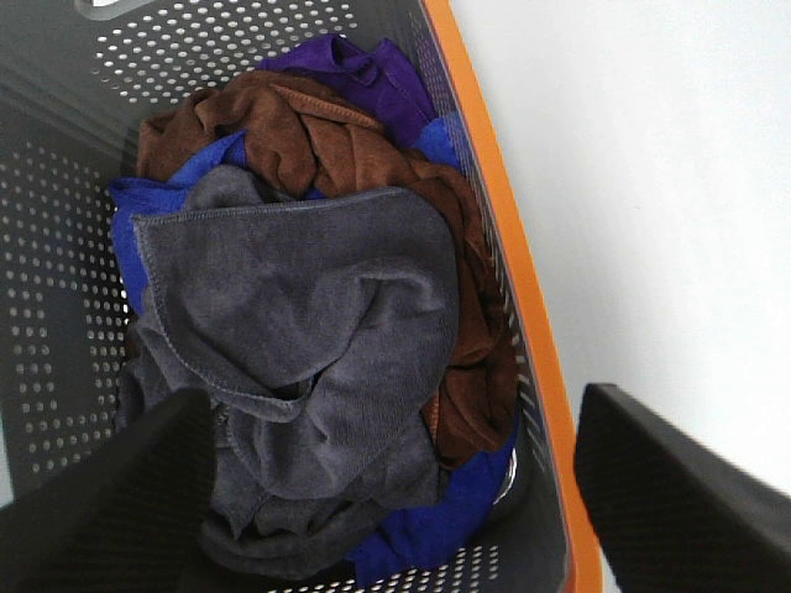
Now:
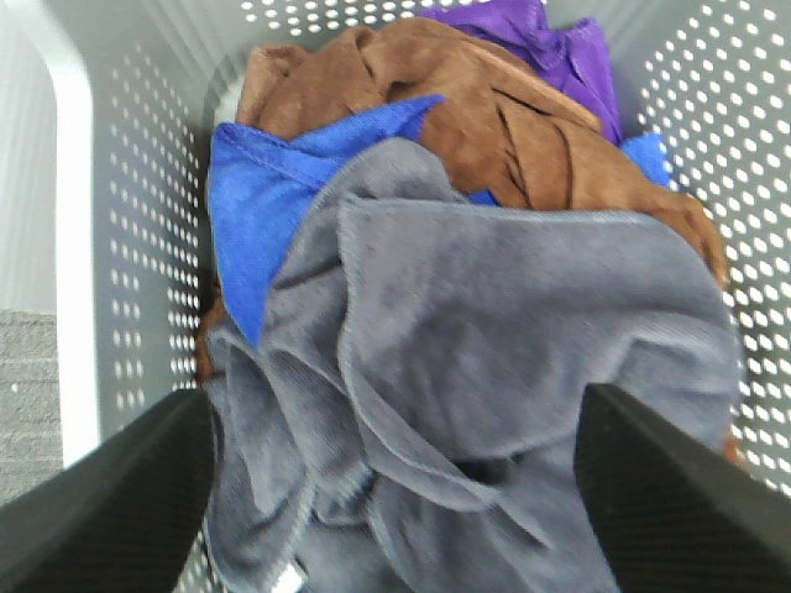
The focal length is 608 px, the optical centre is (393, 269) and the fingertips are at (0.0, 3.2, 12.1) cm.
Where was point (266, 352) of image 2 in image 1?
[141, 332]
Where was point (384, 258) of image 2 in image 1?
[179, 253]
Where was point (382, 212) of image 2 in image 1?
[170, 222]
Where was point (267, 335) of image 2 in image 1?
[140, 320]
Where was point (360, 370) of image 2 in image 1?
[196, 334]
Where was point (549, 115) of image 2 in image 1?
[344, 123]
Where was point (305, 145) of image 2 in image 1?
[172, 182]
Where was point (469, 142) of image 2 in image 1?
[282, 157]
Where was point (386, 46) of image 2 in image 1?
[209, 101]
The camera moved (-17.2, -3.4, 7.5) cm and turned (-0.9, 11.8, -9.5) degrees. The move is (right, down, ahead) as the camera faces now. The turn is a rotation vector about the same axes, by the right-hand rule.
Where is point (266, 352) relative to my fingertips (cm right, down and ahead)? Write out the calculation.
Match in image 1: (141, 332)
Lens distortion: small
With the camera's turn undone = (141, 332) rotated by (0.9, -11.8, 9.5) degrees = (-28, 271)
Parallax in x = -28 - 266 = -294 px
Pixels from centre = -28 - 393 = -421 px
Depth = (focal length * move right - pixels from centre * move ahead) / parallax = (608 * (-17.2) - (-421) * 7.5) / (-294) = (-10457.6 - (-3157.5)) / (-294) = -7300.1 / (-294) = 24.8 cm
Right of the camera = (x - centre x) * depth / focal length = (266 - 393) * 24.8 / 608 = -5.2 cm
Down from the camera = (y - centre y) * depth / focal length = (352 - 269) * 24.8 / 608 = 3.4 cm
Offset = (right, down, depth) - fingertips = (-5.2, 3.4, 24.8) - (0.0, 3.2, 12.1) = (-5.2, 0.2, 12.7) cm
Between the fingers? no
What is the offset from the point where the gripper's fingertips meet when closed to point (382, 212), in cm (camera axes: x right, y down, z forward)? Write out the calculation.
Match in image 1: (170, 222)
Lens distortion: small
With the camera's turn undone = (170, 222) rotated by (0.9, -11.8, 9.5) degrees = (27, 156)
Parallax in x = 27 - 382 = -355 px
Pixels from centre = 27 - 393 = -366 px
Depth = (focal length * move right - pixels from centre * move ahead) / parallax = (608 * (-17.2) - (-366) * 7.5) / (-355) = (-10457.6 - (-2745)) / (-355) = -7712.6 / (-355) = 21.7 cm
Right of the camera = (x - centre x) * depth / focal length = (382 - 393) * 21.7 / 608 = -0.4 cm
Down from the camera = (y - centre y) * depth / focal length = (212 - 269) * 21.7 / 608 = -2.0 cm
Offset = (right, down, depth) - fingertips = (-0.4, -2.0, 21.7) - (0.0, 3.2, 12.1) = (-0.4, -5.2, 9.6) cm
Between the fingers? no
